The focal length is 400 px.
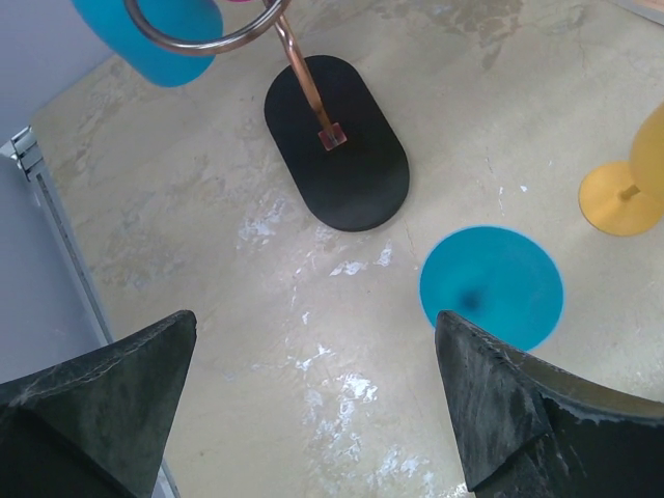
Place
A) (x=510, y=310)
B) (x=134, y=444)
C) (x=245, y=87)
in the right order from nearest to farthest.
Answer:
(x=134, y=444) < (x=510, y=310) < (x=245, y=87)

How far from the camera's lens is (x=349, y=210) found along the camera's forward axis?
0.427 m

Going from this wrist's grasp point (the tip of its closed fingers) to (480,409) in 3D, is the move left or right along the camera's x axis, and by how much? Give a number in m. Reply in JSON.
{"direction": "right", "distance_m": 0.045}

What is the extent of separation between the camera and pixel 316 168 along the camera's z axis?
0.443 meters

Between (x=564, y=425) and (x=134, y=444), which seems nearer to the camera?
(x=564, y=425)

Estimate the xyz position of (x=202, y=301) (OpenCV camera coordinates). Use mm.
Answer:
(-156, 57, 467)

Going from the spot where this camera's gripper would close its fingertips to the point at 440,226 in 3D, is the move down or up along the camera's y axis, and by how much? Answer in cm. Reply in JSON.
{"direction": "up", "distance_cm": 5.2}

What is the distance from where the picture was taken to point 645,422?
5.0 cm

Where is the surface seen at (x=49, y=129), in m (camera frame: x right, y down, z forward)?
(-0.410, -0.176, 0.567)

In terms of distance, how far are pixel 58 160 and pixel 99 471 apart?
1.970ft

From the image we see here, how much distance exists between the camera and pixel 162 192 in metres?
0.506

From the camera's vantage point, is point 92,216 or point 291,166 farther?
point 92,216

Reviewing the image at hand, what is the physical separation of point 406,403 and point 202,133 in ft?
1.307

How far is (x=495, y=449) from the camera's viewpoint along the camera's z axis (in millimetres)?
94

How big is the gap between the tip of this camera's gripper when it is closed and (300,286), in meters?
0.298

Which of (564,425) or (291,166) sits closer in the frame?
(564,425)

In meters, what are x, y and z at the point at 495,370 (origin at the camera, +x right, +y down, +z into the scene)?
(0.037, 0.028, 0.095)

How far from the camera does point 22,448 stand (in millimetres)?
66

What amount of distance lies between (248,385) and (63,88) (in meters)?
0.499

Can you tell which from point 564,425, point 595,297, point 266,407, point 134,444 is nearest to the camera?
point 564,425

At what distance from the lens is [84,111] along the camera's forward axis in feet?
1.834

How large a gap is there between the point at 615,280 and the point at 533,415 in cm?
37.6

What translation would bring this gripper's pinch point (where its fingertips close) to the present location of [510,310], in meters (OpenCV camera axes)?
(0.139, 0.019, 0.155)

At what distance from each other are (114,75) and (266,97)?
0.250 metres

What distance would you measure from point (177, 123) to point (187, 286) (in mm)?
213

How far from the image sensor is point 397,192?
421mm

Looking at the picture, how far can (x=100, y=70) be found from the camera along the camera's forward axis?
0.566 metres
